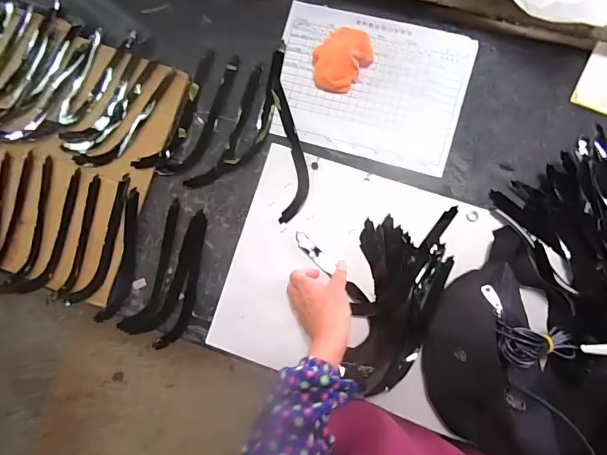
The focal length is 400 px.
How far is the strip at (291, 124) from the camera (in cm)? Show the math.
Edges: (283, 43), (295, 215)
Real span ≈ 26.0 cm
Apparent span = √((295 − 283)² + (215 − 43)²) = 172 px
Distance from the camera = focal length × real span / apparent span = 400 × 26.0 / 172 = 60.5 cm
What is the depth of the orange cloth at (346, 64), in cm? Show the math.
Edges: (343, 27), (342, 94)
Real span ≈ 9.8 cm
Apparent span = √((343 − 342)² + (94 − 27)²) = 67 px
Distance from the camera = focal length × real span / apparent span = 400 × 9.8 / 67 = 58.5 cm
